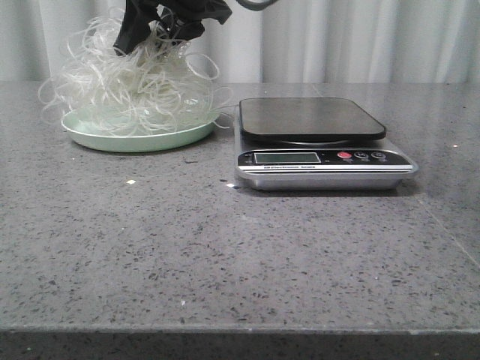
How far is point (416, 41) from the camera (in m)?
0.797
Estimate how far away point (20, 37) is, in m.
0.770
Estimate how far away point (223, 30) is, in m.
0.775
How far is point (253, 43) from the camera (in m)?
0.731
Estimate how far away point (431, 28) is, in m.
0.781
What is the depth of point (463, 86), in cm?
81.4
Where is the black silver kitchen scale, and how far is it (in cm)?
(304, 142), 34.0 cm
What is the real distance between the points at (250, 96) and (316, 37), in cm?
17.3
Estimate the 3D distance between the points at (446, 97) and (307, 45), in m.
0.311
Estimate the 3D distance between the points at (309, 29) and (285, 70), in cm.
11.3
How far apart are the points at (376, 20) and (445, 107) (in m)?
0.238
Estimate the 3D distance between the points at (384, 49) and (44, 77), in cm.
74.7
